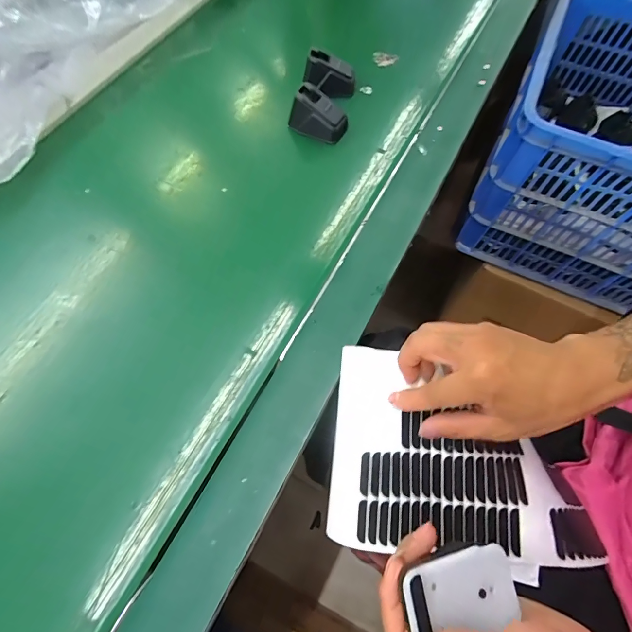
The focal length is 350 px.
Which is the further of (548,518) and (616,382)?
(548,518)

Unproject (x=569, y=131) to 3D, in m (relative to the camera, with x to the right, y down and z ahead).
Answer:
(0.331, -0.241, 0.456)

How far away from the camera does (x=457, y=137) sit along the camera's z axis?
16.46 inches

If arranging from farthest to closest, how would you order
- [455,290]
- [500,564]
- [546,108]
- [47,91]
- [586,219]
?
[455,290] > [546,108] > [586,219] > [47,91] > [500,564]

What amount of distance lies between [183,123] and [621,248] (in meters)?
1.16

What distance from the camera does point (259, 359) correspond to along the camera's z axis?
0.32m

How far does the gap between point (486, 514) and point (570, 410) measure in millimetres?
115

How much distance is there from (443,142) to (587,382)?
307 millimetres

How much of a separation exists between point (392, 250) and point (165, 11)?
550 mm

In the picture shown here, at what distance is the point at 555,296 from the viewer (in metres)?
0.69

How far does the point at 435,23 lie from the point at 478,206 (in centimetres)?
73.4

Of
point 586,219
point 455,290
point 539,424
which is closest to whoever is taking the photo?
point 539,424

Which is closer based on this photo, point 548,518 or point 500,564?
point 500,564

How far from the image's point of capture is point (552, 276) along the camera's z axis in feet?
2.25

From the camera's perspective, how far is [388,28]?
106.7 centimetres

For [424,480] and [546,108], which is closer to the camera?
[424,480]

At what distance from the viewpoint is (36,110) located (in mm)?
407

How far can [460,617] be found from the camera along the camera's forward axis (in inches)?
7.95

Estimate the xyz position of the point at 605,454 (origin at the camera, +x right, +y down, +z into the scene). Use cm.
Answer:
(28.6, 13.7, 34.5)

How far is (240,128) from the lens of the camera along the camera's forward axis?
3.681ft

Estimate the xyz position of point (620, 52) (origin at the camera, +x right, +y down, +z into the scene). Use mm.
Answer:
(554, -479, 636)

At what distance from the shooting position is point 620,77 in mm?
664

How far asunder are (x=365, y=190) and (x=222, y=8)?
532mm
